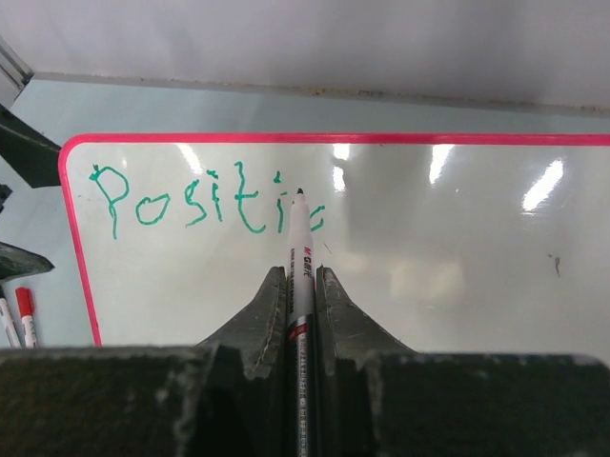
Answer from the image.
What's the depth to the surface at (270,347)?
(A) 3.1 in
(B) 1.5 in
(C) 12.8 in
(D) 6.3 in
A
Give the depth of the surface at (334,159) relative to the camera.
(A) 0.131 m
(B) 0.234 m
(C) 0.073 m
B
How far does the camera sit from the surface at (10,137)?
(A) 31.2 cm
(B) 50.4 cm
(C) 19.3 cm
A
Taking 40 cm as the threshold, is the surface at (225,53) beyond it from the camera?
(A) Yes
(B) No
A
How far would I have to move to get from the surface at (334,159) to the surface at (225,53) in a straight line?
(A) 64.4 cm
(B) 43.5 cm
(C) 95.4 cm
B
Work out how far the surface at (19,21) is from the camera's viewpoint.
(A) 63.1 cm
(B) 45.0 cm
A
